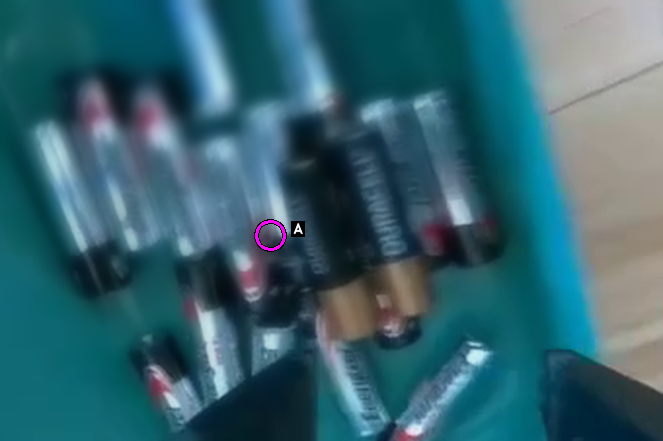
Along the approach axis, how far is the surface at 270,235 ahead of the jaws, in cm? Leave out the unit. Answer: 6.6
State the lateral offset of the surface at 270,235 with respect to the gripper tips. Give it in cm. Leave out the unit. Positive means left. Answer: 4.0
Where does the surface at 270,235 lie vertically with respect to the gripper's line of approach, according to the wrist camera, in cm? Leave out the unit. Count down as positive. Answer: -0.6
